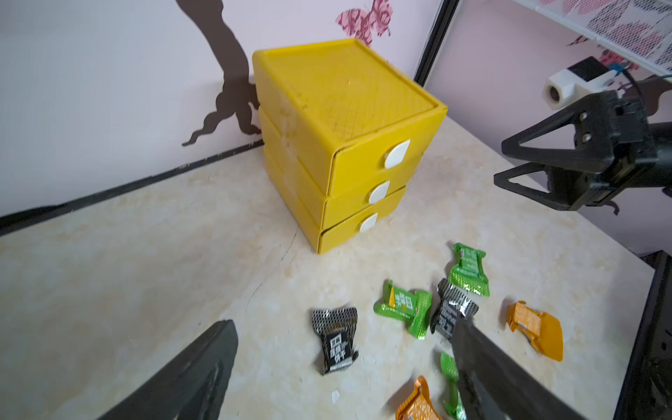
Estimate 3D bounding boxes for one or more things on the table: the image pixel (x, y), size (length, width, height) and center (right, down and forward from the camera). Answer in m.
1. black candy wrapper: [336, 328]; [0.070, 0.061, 0.022]; [0.001, 0.165, 0.331] m
2. green candy wrapper: [413, 308]; [0.082, 0.065, 0.020]; [0.110, 0.137, 0.373] m
3. orange candy wrapper: [543, 331]; [0.078, 0.062, 0.023]; [0.314, 0.175, 0.381] m
4. green candy wrapper: [468, 274]; [0.075, 0.069, 0.019]; [0.237, 0.098, 0.424] m

